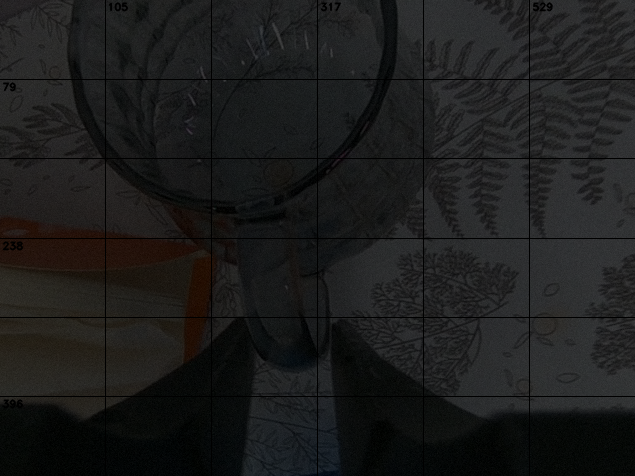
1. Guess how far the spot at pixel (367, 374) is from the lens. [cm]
About 9.5 cm.
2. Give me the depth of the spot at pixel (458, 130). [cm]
About 19.6 cm from the camera.
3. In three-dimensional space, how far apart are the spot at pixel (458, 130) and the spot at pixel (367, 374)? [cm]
About 13.1 cm.
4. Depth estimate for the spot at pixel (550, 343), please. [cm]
It's about 19.0 cm away.
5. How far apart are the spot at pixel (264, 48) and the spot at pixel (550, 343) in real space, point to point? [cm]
roughly 16.6 cm
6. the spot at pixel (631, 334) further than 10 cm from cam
Yes.
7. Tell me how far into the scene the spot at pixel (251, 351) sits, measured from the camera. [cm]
Its depth is about 12.3 cm.
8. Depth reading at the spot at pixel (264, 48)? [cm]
It's roughly 20.6 cm from the lens.
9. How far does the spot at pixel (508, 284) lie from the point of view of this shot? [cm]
Estimated at 19.2 cm.
